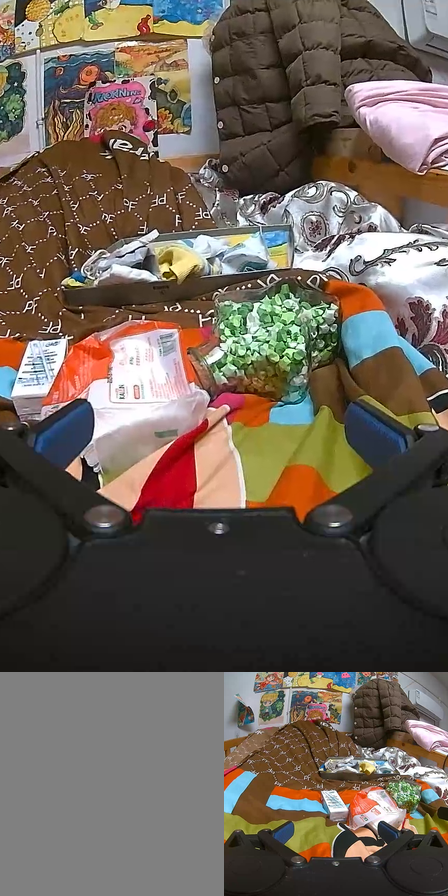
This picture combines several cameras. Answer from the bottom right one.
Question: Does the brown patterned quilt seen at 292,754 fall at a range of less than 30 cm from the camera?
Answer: No

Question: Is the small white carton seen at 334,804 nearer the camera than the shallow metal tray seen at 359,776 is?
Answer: Yes

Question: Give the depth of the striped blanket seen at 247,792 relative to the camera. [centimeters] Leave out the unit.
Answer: 29

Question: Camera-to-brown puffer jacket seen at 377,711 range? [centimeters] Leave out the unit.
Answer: 89

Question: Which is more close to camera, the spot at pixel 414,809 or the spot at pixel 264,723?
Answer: spot at pixel 414,809

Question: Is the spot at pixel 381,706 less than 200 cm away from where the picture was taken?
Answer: Yes

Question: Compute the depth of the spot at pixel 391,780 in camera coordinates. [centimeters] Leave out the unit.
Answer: 46

